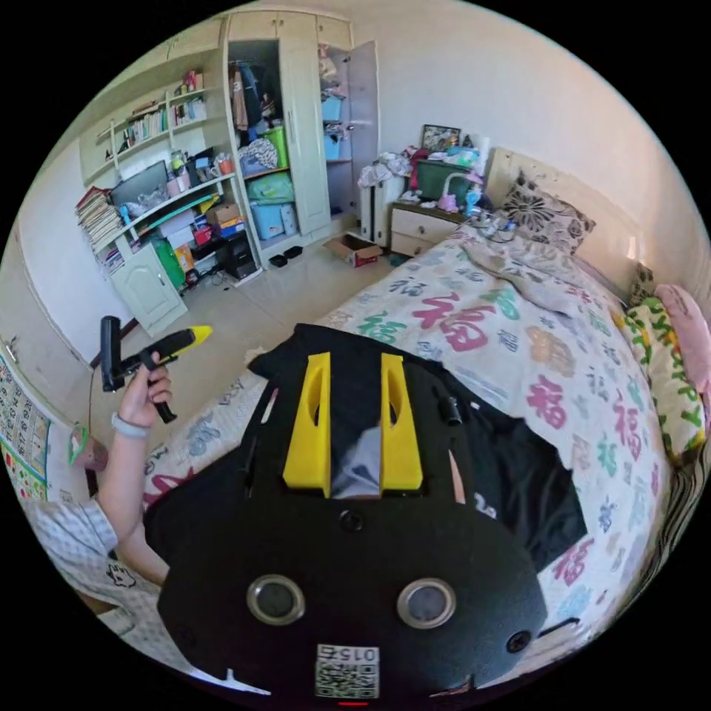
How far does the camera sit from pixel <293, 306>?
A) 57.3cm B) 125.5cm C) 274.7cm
B
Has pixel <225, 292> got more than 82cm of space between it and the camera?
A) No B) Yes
B
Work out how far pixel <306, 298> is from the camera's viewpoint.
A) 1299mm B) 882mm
A
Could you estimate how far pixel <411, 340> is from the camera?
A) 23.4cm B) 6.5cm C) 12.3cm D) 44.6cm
D
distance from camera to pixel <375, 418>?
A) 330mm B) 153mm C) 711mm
A
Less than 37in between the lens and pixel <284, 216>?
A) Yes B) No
B
